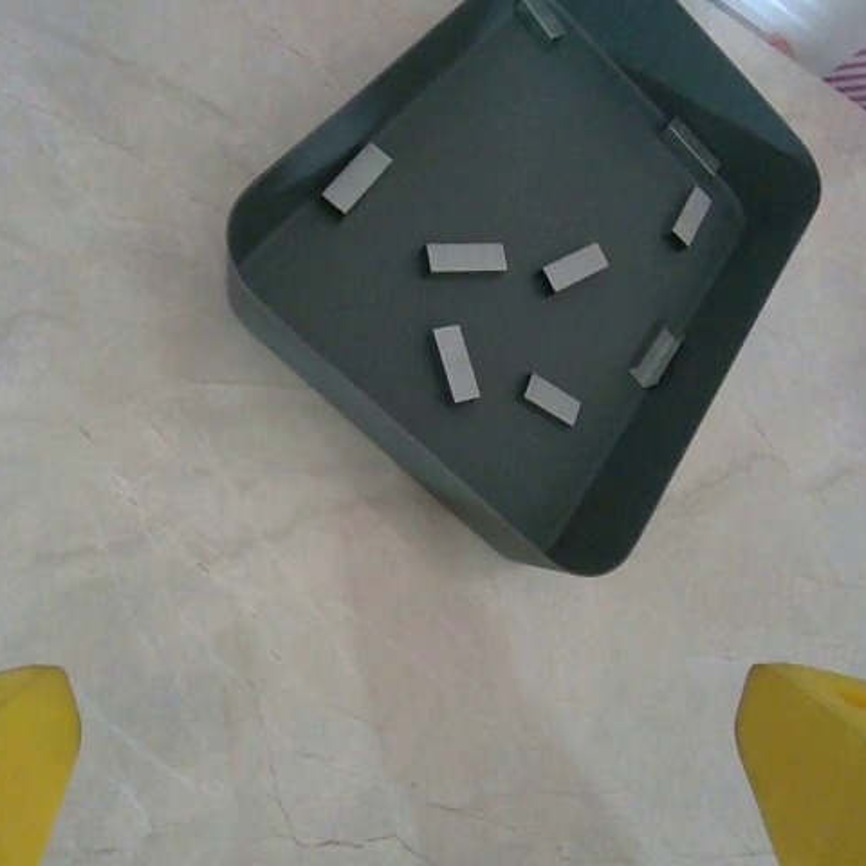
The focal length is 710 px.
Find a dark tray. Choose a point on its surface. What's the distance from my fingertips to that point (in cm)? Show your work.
Where the fingertips would meet: pixel (407, 703), depth: about 9.3 cm
Dark tray: pixel (529, 148), depth: about 33.3 cm
Forward = object depth - fingertip depth = 33.3 - 9.3 = 24.0 cm
Right of the fingertips: about 6.0 cm
Down from the fingertips: about -17.0 cm
Distance = sqrt(forward^2 + right^2 + down^2) = sqrt(24.0^2 + 6.0^2 + (-17.0)^2) = 30.0 cm
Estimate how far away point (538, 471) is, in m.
0.296
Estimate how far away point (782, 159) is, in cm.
35.7
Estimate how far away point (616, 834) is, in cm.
27.8
